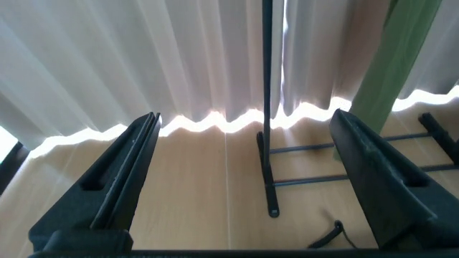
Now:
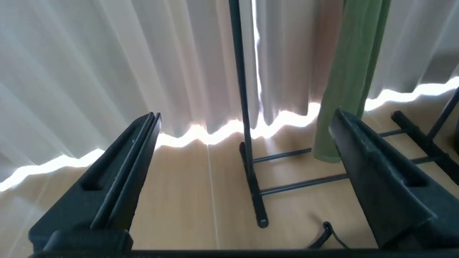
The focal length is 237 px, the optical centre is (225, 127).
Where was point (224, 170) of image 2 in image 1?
[240, 158]
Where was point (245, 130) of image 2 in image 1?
[265, 122]
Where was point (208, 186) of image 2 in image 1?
[223, 172]
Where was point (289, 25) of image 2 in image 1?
[321, 16]
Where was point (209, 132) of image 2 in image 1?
[228, 120]
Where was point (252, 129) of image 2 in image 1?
[271, 119]
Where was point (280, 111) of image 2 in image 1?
[300, 103]
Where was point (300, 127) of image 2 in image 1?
[320, 121]
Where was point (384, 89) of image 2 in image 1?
[415, 90]
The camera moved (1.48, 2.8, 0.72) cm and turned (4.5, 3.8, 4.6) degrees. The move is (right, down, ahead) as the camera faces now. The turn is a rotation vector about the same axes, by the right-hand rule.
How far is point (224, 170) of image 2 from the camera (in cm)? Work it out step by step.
Same point in image 1: (240, 158)
Lens distortion: small
With the camera's turn undone = (240, 158) rotated by (-4.5, -3.8, -4.6) degrees = (228, 176)
Parallax in y = 176 - 170 = 6 px, too small to triangulate
Estimated depth ≈ 99.2 cm
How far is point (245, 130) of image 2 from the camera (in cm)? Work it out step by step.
Same point in image 1: (265, 122)
Lens distortion: small
With the camera's turn undone = (265, 122) rotated by (-4.5, -3.8, -4.6) degrees = (249, 138)
Parallax in y = 138 - 130 = 8 px, too small to triangulate
Estimated depth ≈ 74.4 cm
